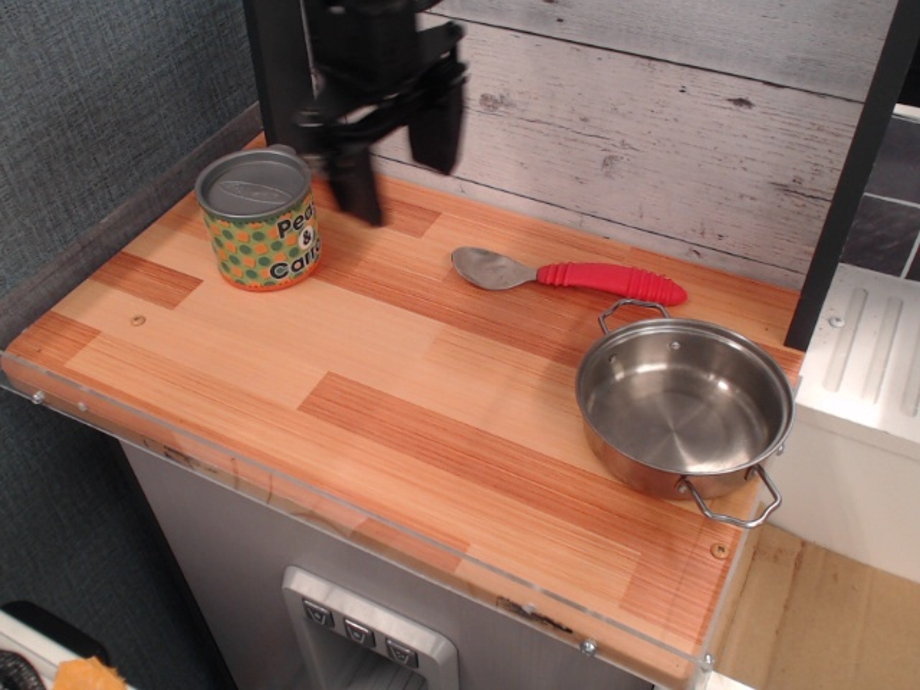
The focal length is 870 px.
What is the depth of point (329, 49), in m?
0.386
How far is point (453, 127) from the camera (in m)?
0.431
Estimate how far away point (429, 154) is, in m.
0.450
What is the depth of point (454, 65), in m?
0.429
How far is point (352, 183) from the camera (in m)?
0.391
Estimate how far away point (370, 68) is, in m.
0.376
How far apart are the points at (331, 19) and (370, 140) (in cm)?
5.4
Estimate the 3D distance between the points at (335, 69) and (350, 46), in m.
0.019
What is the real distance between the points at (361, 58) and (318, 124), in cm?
3.6
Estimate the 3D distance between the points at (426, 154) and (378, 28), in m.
0.097
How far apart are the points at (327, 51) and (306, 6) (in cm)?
2.0
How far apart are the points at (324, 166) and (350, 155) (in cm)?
1.2
